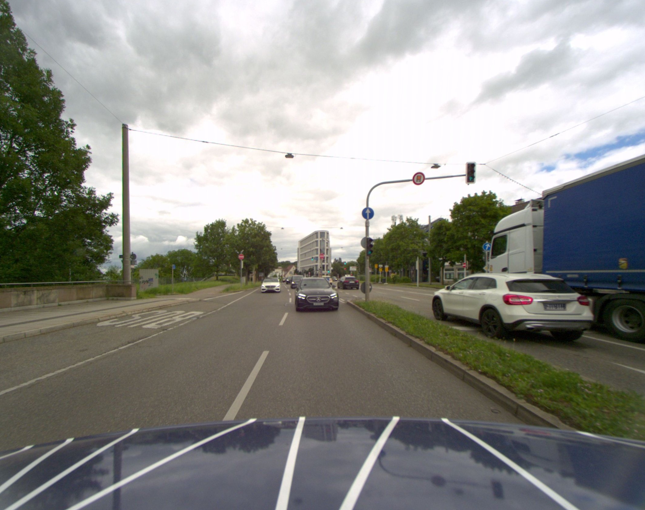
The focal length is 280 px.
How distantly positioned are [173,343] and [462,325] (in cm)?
775

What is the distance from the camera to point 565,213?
29.3 feet

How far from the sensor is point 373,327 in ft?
29.1

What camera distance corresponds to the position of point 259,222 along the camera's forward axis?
37535mm

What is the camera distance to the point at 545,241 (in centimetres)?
890

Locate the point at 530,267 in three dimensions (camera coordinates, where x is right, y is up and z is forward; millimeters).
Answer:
(6555, -458, 9355)

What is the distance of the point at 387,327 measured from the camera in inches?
317

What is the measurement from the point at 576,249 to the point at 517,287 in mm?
3184

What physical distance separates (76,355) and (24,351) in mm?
1460

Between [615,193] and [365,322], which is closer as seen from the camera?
[615,193]

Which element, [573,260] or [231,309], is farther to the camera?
[231,309]

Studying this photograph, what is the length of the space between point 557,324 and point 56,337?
11670mm

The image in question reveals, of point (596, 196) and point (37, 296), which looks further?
point (37, 296)

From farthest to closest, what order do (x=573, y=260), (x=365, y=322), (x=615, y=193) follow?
(x=365, y=322) → (x=573, y=260) → (x=615, y=193)

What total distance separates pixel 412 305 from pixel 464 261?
2483 cm

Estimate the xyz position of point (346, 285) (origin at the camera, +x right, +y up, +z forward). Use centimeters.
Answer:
(228, -318, 2853)

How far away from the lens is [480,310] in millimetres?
6888

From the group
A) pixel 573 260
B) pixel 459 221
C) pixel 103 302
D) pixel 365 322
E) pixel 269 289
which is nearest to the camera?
pixel 573 260

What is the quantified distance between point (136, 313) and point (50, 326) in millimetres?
3082

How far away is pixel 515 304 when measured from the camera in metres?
5.90

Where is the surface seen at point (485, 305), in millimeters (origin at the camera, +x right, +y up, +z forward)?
(3787, -1223, 6788)

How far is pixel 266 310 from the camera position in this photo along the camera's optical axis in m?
13.3

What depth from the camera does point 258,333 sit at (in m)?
7.93
